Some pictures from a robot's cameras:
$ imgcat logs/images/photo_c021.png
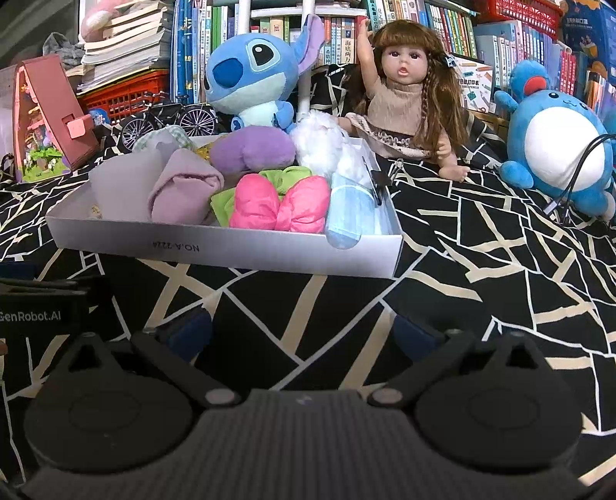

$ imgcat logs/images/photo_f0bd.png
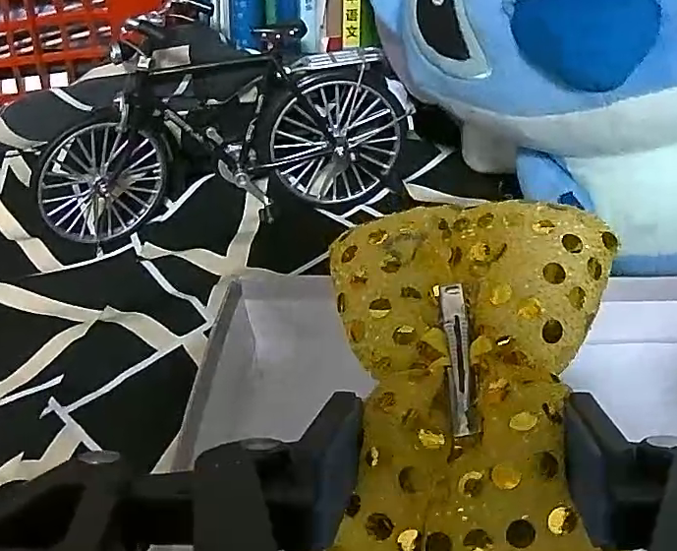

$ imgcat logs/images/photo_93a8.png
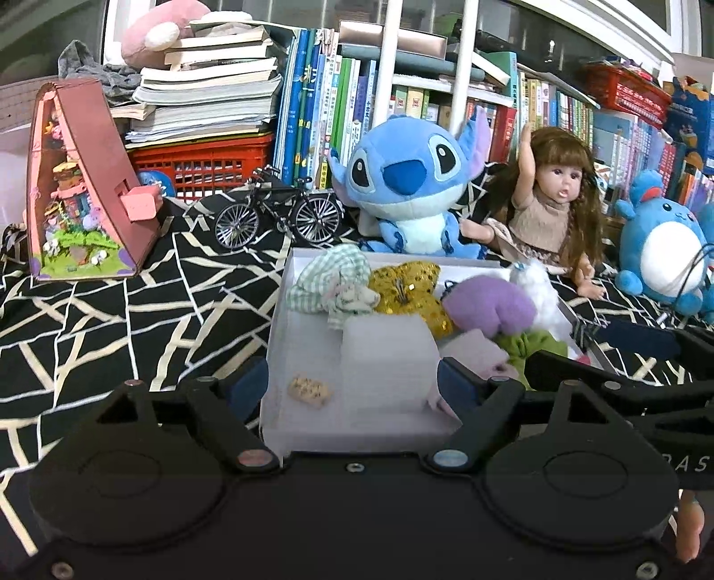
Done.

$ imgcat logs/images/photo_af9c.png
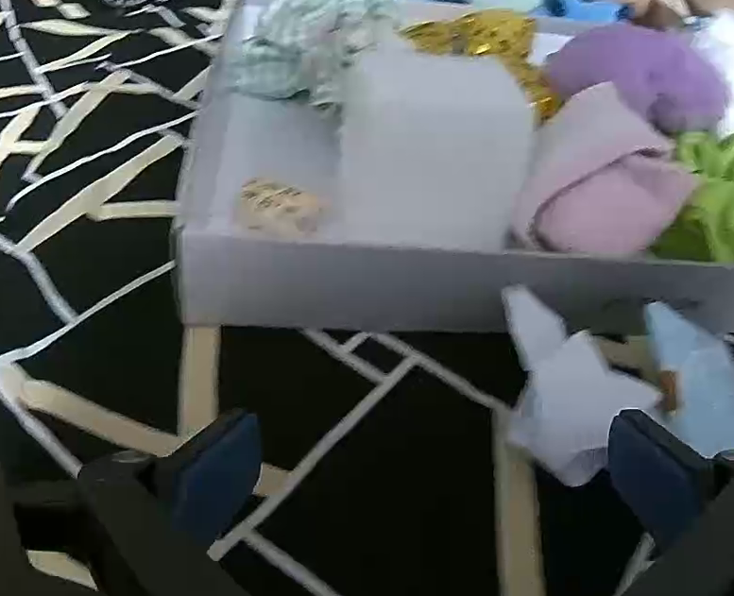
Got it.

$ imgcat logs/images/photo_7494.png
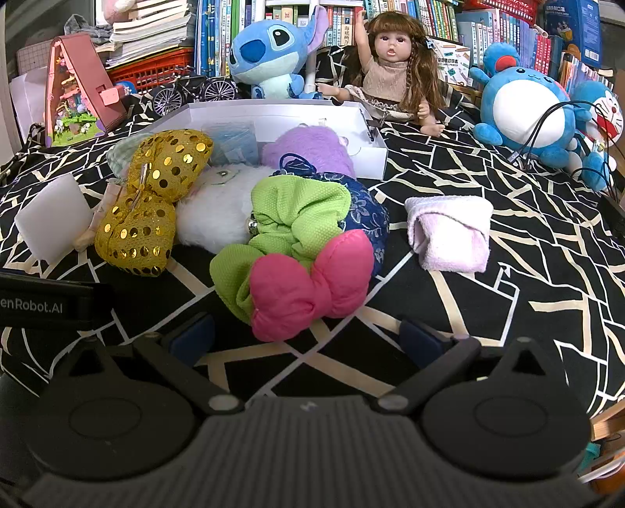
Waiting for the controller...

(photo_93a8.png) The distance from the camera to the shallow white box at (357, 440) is 18.0 centimeters.
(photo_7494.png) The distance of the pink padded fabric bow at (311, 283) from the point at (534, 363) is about 9.7 centimeters.
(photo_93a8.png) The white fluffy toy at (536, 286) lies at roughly 28.3 centimeters from the camera.
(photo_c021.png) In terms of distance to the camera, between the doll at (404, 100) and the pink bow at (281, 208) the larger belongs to the doll.
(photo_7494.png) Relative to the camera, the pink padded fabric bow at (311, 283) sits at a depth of 13.1 centimeters.
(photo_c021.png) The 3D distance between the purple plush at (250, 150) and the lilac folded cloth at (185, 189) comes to 7.1 centimeters.
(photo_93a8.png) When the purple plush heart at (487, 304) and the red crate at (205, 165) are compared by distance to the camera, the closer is the purple plush heart.
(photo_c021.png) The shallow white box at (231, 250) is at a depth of 18.4 centimeters.
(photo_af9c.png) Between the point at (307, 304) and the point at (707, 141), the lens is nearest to the point at (307, 304).
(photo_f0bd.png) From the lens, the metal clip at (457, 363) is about 14.8 centimeters away.
